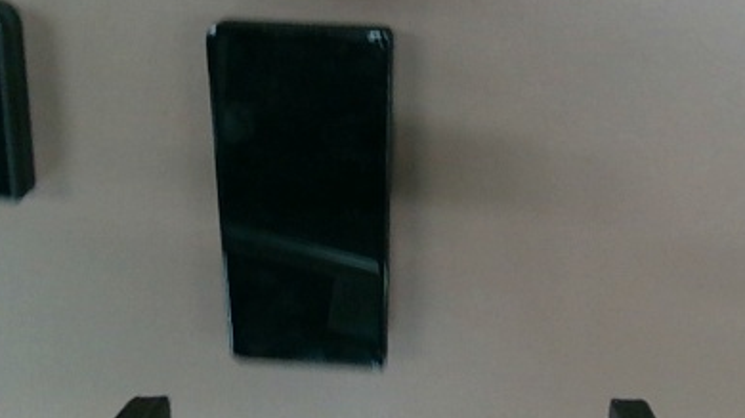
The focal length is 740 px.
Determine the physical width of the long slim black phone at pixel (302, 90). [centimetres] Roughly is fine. Probably around 7 cm.
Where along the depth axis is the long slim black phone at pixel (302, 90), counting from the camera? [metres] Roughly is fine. Approximately 0.29 m.
